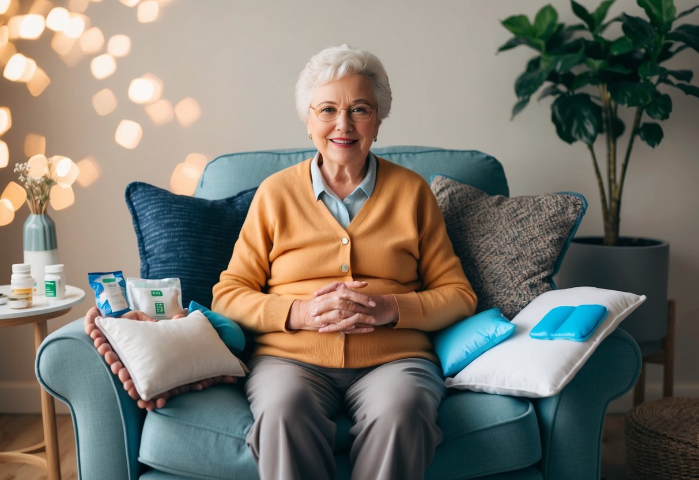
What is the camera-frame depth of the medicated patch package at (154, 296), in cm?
157.0
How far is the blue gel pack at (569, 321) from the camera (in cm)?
139.6
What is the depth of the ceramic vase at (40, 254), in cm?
199.6
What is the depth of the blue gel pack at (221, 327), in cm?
152.4
